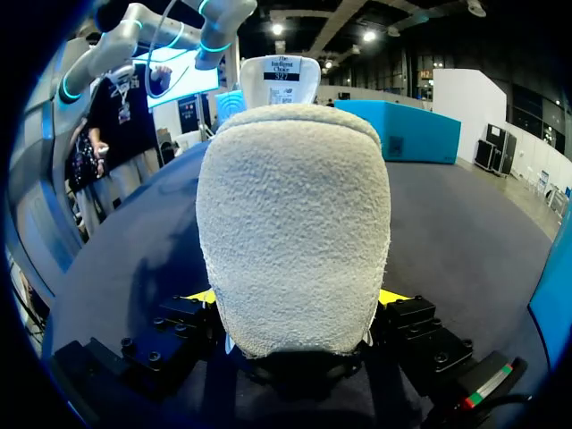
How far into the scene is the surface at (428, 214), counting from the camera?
0.211 m
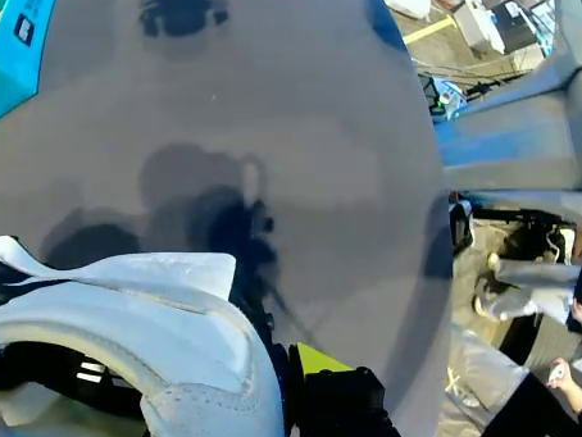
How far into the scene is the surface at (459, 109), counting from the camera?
0.728 m
